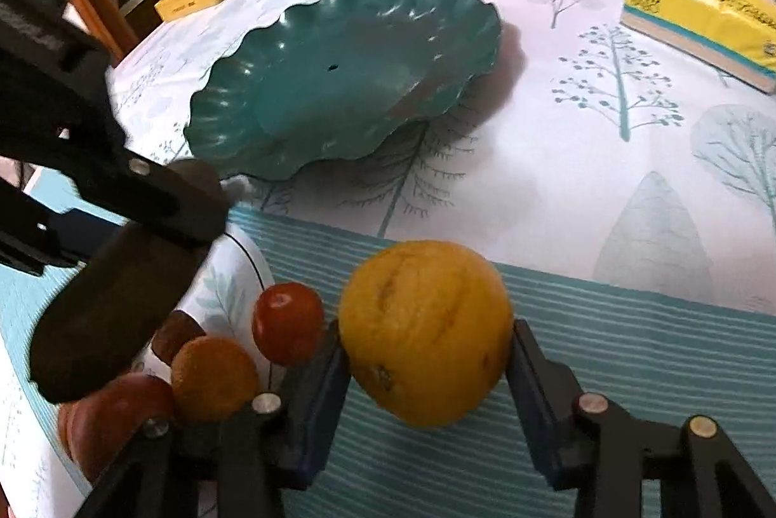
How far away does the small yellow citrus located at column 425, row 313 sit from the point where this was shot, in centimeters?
About 9.4 cm.

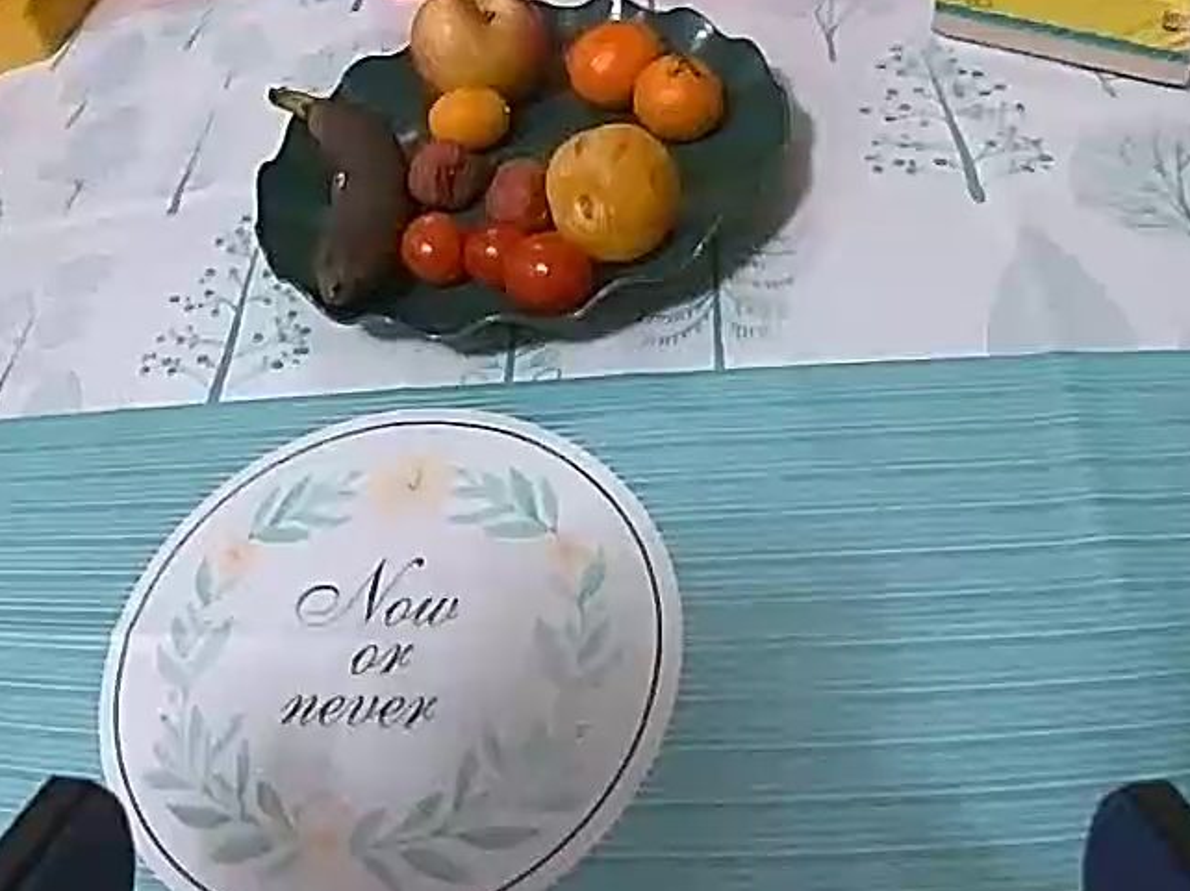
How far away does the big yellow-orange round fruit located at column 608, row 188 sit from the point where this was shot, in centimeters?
About 42.5 cm.

